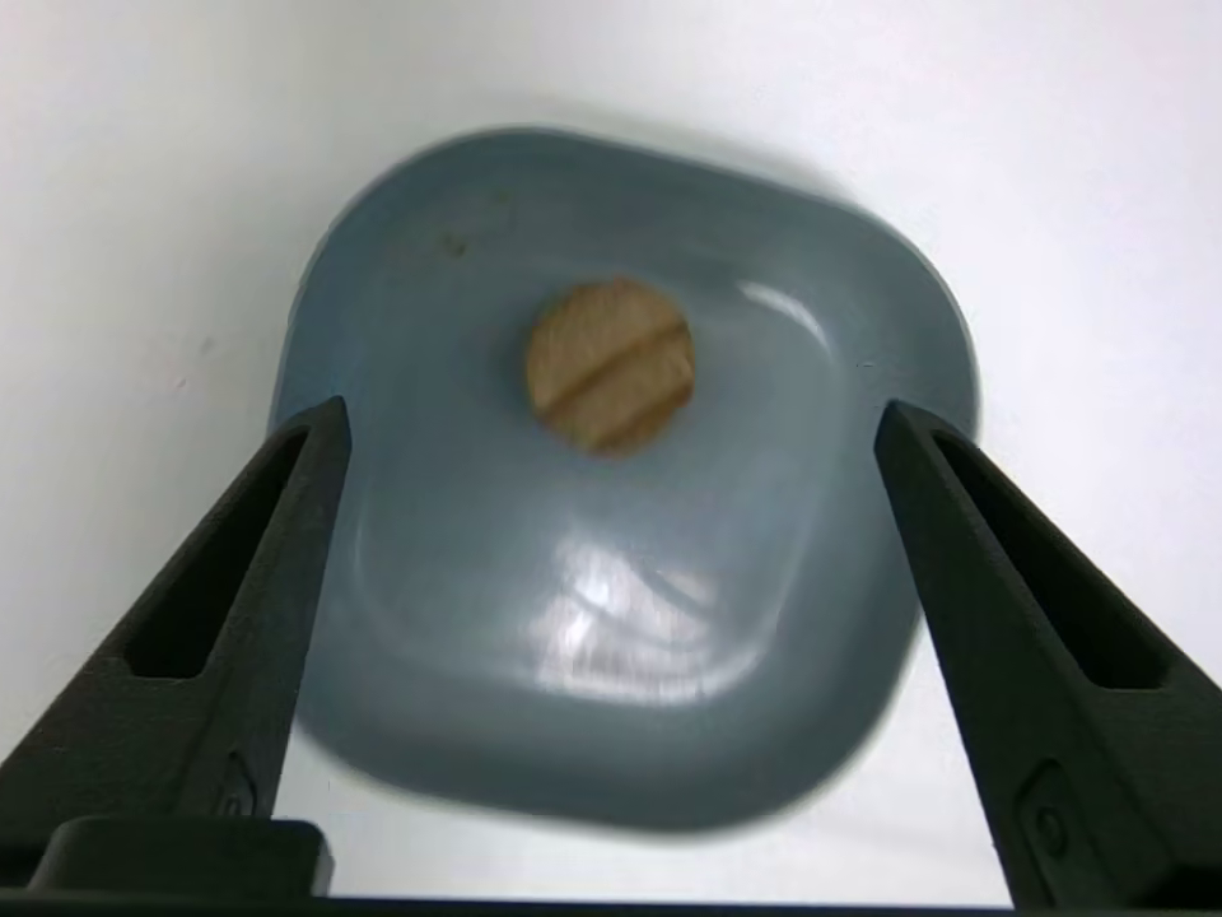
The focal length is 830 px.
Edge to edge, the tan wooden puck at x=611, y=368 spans 3 cm.
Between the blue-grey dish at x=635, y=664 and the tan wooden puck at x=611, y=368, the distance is 7 cm.
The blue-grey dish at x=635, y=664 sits 19 cm from the camera.
